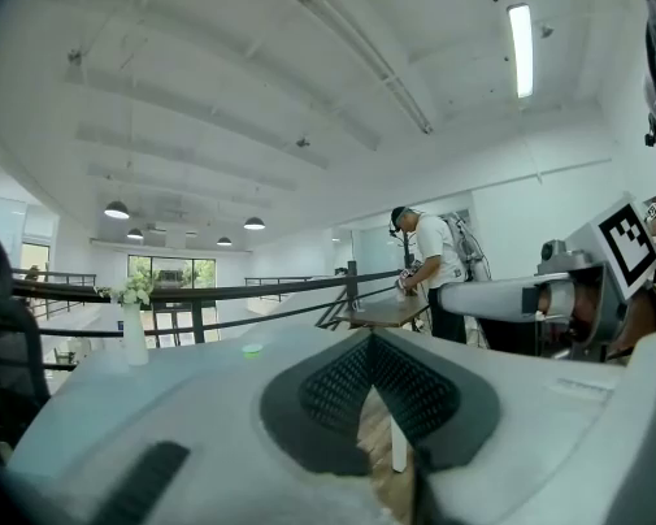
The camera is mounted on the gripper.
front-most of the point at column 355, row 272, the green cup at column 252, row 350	the green cup at column 252, row 350
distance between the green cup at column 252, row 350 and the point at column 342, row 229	5.67 metres
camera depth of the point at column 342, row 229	6.19 metres
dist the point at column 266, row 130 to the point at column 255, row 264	4.69 metres
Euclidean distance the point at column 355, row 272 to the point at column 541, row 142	4.21 metres
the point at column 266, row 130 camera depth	3.33 metres
